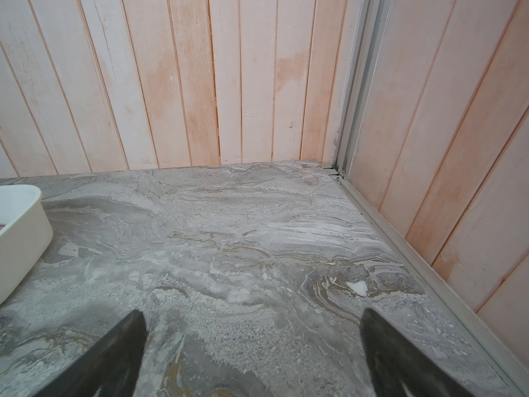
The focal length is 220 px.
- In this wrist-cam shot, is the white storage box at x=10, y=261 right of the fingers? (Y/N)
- N
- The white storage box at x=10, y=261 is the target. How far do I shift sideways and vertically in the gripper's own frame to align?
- 253 mm to the left, then 71 mm down
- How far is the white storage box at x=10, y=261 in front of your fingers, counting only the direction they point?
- 112 mm
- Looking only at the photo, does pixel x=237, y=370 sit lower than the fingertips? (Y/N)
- Y
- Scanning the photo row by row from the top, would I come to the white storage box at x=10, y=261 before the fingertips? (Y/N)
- Y
